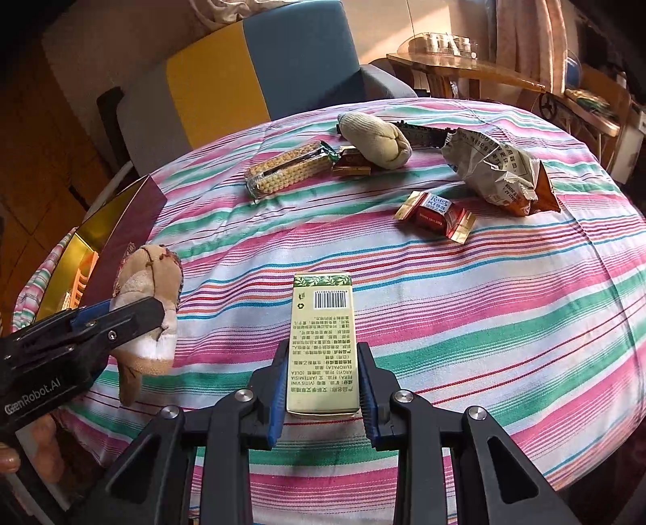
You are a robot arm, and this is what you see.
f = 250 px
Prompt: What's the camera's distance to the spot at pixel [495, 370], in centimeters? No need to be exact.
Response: about 11 centimeters

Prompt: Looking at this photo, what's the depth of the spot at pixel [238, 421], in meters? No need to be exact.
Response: about 0.07 meters

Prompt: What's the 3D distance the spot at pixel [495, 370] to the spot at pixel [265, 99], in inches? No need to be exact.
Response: about 40 inches

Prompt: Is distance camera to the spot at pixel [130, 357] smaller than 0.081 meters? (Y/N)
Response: N

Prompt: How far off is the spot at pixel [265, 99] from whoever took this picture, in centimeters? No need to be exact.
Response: about 73 centimeters

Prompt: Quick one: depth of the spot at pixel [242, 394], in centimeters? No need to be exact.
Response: about 8 centimeters

